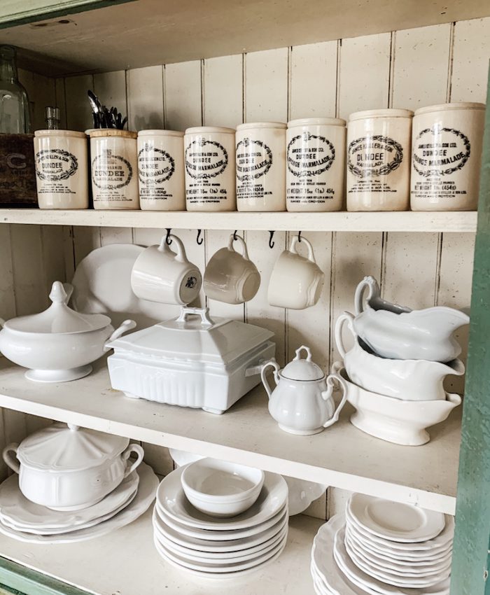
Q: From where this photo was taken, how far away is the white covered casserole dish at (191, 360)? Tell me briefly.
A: About 111.7 centimetres.
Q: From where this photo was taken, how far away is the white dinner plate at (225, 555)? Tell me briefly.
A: About 114.1 centimetres.
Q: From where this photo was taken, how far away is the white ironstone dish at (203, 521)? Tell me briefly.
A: About 115.5 centimetres.
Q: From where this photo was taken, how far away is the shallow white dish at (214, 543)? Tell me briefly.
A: About 115.2 centimetres.
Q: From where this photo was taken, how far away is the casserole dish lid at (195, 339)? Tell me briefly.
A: About 114.1 centimetres.
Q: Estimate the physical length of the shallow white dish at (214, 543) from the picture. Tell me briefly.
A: About 17.5 centimetres, I think.
